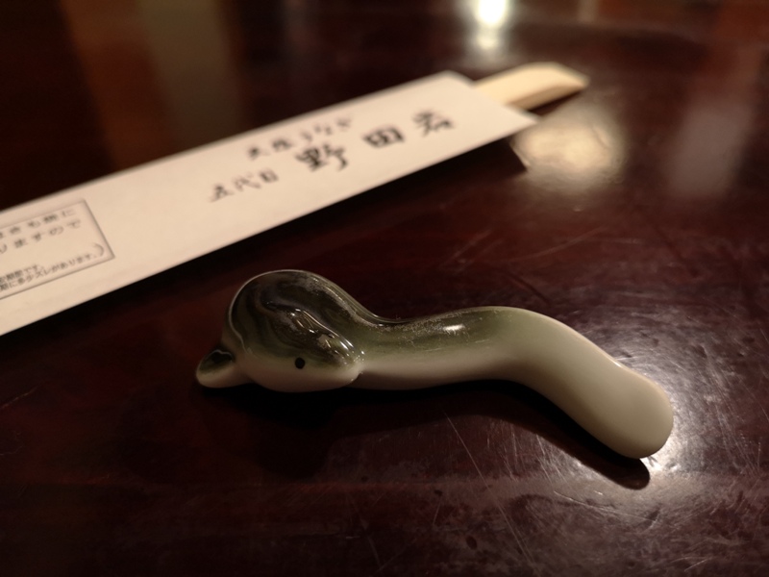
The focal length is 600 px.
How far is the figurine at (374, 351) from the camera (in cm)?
9.1
